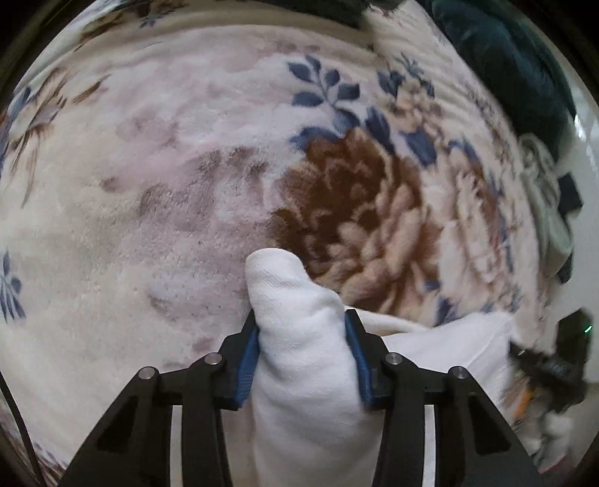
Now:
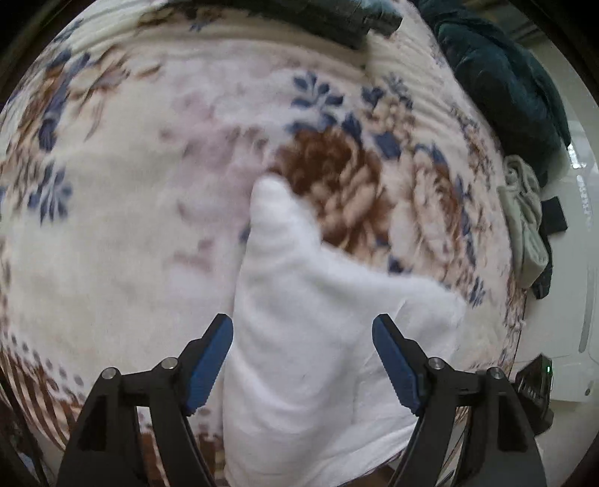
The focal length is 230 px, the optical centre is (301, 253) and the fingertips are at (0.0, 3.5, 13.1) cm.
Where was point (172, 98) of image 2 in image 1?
[116, 123]
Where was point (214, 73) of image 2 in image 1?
[174, 75]
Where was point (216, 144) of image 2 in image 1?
[186, 185]
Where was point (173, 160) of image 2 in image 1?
[126, 222]
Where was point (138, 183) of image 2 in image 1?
[89, 265]
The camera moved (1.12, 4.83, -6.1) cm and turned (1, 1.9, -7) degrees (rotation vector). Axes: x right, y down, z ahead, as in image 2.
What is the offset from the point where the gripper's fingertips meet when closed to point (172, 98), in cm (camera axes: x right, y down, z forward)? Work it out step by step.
Same point in image 1: (116, 123)
Lens distortion: too large to triangulate
Estimated depth ≈ 14.9 cm
Right of the camera ≈ -11.8 cm
Down from the camera ≈ -14.1 cm
From the fingertips = (right, down, depth) - fingertips = (-11.8, -14.1, 14.9) - (0.0, 3.5, 13.1) = (-11.8, -17.6, 1.8) cm
Would the fingertips close on that exact spot? no
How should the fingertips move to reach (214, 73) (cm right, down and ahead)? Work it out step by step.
Same point in image 1: (174, 75)
Lens distortion: large, but it has little effect on this depth
Corrected for the turn = (174, 75) rotated by (-1, -1.9, 7) degrees = (188, 64)
Shift in x = 188 - 214 = -26 px
Pixels from centre = 188 - 301 = -113 px
Depth = (focal length * move right - pixels from centre * move ahead) / shift = (230 * 1.12 - (-113) * (-6.1)) / (-26) = (257.6 - 689.3) / (-26) = -431.7 / (-26) = 16.6 cm
Right of the camera ≈ -8.7 cm
Down from the camera ≈ -18.1 cm
From the fingertips = (right, down, depth) - fingertips = (-8.7, -18.1, 16.6) - (0.0, 3.5, 13.1) = (-8.7, -21.6, 3.5) cm
Would the fingertips close on that exact spot? no
